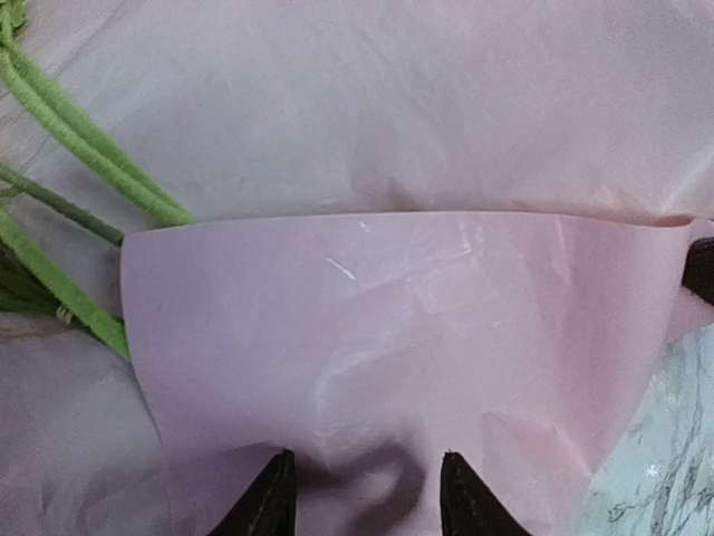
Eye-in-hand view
In the actual world, the spot at pixel (256, 420) is how far from the paper at (402, 324)? Report lengths in cm. Leave out the unit.
Answer: 5.0
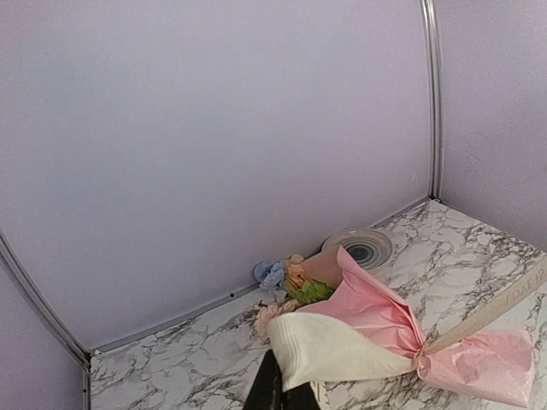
In the actual world, the spot at pixel (317, 215) is how far from the bouquet at (385, 309)? Report lengths in cm. Leave out the unit.
Answer: 33.3
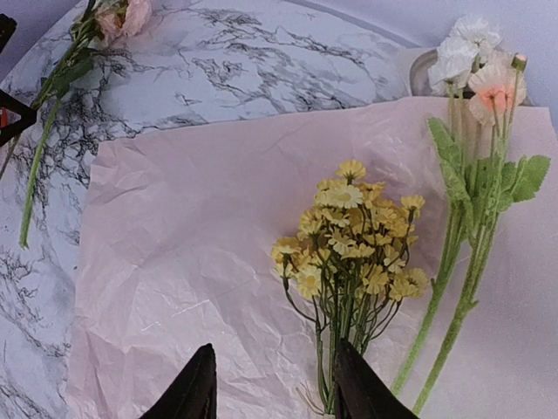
In the actual world, the paper at (193, 245) is how far from the spot at pixel (214, 242)? Report lengths in cm. Leave out the unit.
Answer: 1.9
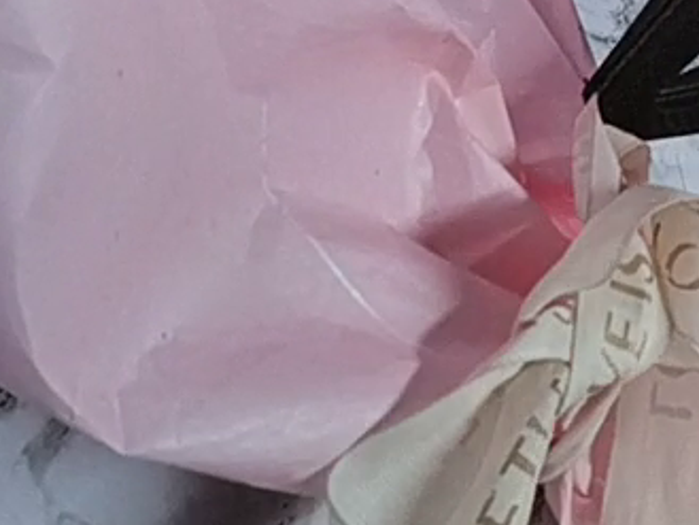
In the actual world, the spot at pixel (256, 492) is how far from the spot at pixel (209, 404)? Report lengths in cm. Leave out the unit.
Answer: 4.7
